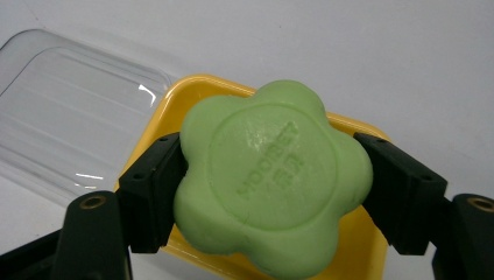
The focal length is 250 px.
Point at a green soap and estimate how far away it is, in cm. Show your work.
Pixel: (279, 177)
Edges: (181, 142), (357, 205)
Size in pixels = sqrt((357 - 181)**2 + (205 - 142)**2) = 187 px
Physical size ~ 5.6 cm
Distance = focal length * physical size / size in pixels = 250 * 5.6 / 187 = 7.5 cm
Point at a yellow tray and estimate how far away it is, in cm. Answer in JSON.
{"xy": [357, 264], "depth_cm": 11.5}
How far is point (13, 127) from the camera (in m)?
0.178
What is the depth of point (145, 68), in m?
0.193
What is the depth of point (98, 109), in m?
0.181
